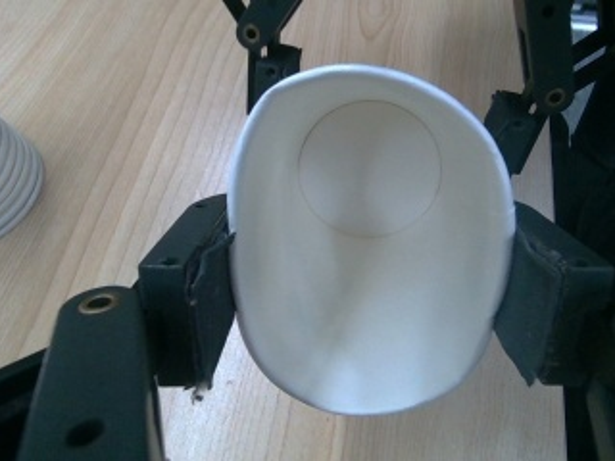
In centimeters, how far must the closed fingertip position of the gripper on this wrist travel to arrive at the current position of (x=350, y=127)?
3.0

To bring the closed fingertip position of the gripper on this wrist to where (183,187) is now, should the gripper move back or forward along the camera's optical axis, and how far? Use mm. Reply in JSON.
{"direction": "forward", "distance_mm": 106}

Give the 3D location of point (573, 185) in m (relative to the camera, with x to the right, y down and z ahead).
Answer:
(0.195, -0.033, 0.293)

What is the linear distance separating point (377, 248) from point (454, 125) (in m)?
0.047

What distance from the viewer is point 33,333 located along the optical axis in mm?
192

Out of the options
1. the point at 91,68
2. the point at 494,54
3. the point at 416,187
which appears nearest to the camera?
the point at 416,187

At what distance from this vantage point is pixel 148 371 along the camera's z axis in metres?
0.063

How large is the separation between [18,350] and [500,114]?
0.215 m

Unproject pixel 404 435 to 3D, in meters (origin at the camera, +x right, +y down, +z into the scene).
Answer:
(0.038, 0.080, 0.160)

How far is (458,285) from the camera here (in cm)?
9.7

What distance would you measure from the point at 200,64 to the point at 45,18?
11.9 centimetres

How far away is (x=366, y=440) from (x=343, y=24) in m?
0.233

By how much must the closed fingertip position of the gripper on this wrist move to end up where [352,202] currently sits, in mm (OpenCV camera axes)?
(-3, -10, 12)

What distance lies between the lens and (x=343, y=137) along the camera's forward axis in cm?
11.2

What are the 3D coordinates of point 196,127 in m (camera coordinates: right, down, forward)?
(-0.060, -0.057, 0.233)

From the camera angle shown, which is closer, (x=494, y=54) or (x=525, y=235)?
(x=525, y=235)

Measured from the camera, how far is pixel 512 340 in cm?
8.6

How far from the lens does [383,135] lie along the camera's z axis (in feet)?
0.359

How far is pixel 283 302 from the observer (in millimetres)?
101

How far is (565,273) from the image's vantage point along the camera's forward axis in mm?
70

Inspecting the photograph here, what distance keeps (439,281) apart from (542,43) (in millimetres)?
70

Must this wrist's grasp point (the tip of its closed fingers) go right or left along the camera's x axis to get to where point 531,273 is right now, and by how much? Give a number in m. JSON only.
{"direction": "right", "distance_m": 0.028}

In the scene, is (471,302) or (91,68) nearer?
(471,302)

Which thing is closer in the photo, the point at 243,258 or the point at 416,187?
the point at 243,258

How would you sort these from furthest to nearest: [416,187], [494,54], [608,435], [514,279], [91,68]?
[91,68], [494,54], [416,187], [514,279], [608,435]

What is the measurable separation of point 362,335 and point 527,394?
104 millimetres

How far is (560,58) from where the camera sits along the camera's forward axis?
0.359 ft
